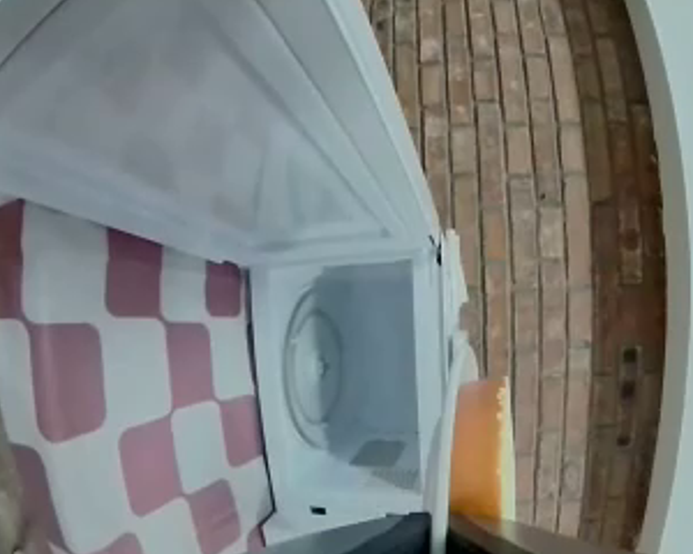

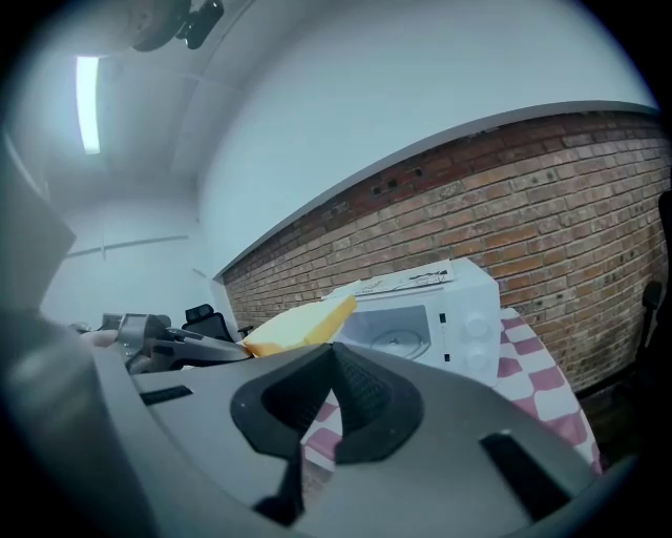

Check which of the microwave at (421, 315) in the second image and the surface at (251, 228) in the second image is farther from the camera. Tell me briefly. The surface at (251, 228) in the second image, I'd say.
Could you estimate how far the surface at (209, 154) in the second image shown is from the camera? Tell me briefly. The camera is 1440 mm from the surface at (209, 154) in the second image shown.
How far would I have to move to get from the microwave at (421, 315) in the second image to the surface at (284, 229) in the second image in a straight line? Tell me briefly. Close to 947 mm.
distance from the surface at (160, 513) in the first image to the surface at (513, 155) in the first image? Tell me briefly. I'd say 815 mm.
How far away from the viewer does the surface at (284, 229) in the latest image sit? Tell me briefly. It's 1036 mm away.
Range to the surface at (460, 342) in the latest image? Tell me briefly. Estimated at 248 mm.
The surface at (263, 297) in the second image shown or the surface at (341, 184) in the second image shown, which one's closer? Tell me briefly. Going with the surface at (341, 184) in the second image shown.
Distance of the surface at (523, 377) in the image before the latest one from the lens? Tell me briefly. Maybe 624 mm.
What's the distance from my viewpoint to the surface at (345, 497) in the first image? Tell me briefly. Depth: 367 mm.
